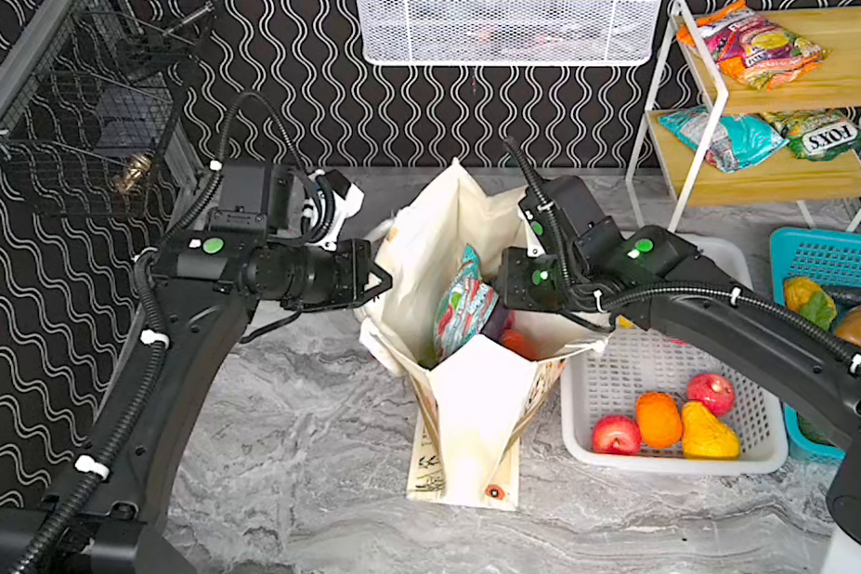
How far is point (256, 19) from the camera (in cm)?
104.9
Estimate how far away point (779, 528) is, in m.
0.856
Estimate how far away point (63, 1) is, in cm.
87.2
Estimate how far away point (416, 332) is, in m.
0.915
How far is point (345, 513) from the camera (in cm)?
86.4
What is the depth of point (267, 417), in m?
0.944
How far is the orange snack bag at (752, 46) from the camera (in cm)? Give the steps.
Endpoints: (699, 18), (804, 75)
Real size: about 14.9 cm
Size in pixels = sqrt((804 - 699)^2 + (75 - 18)^2) = 119 px
Focal length: about 690 px
Depth = focal length * real size / size in pixels = 690 * 14.9 / 119 = 86.4 cm
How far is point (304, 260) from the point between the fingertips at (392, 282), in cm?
14.3
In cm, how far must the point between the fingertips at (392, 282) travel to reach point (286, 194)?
18.3
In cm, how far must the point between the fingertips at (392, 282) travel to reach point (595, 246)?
25.6
